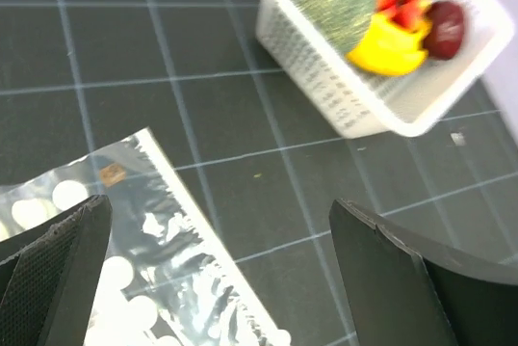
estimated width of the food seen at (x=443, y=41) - 5cm
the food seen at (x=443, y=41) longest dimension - 8cm
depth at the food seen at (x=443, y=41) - 54cm
